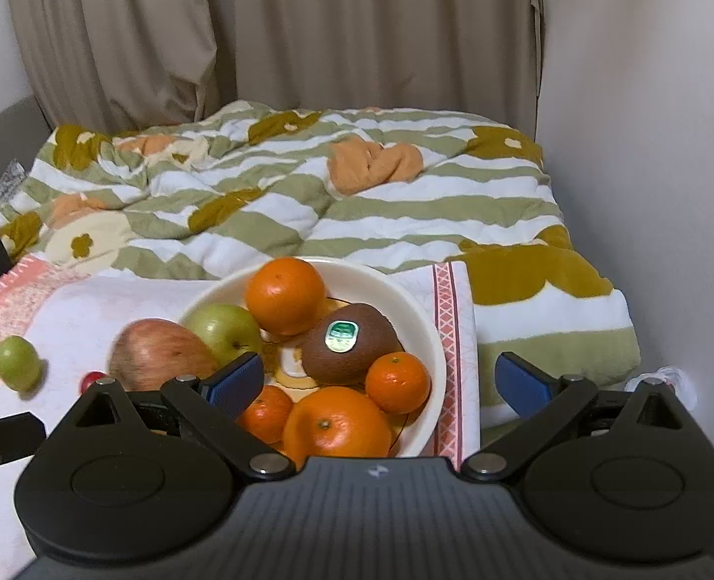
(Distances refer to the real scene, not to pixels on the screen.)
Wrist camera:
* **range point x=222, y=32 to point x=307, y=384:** 133.1cm
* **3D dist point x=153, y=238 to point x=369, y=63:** 93.2cm
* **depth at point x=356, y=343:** 22.2cm
